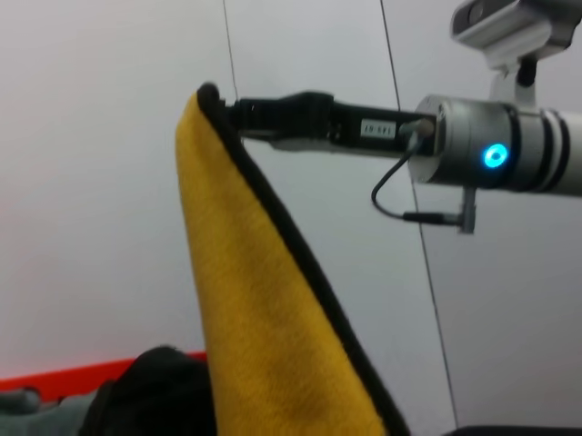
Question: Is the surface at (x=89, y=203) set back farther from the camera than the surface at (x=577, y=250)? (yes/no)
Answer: No.

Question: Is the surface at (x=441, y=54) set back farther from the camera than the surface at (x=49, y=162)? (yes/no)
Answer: Yes.

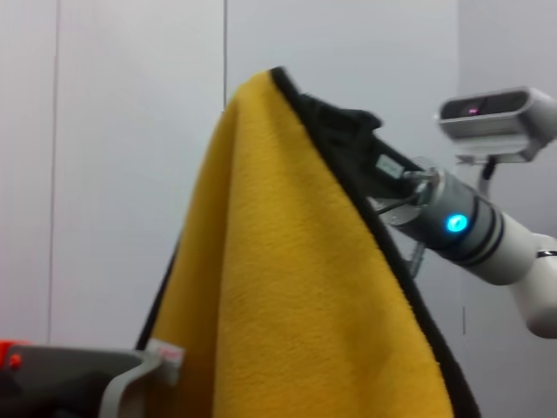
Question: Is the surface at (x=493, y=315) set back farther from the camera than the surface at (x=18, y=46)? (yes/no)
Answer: Yes.

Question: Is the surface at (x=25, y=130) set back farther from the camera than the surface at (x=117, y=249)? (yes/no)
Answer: No.

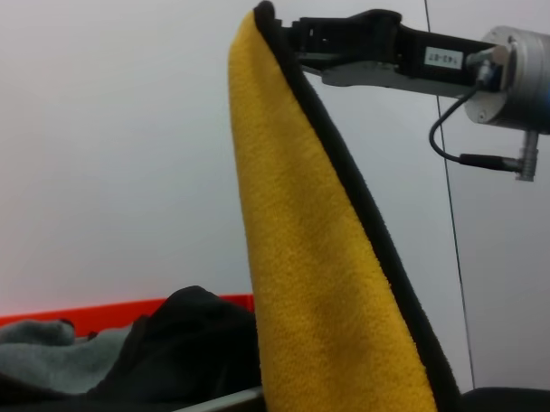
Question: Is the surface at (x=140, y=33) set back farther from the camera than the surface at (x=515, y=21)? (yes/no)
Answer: No.

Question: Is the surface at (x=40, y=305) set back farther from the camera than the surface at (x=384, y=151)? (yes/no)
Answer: No.

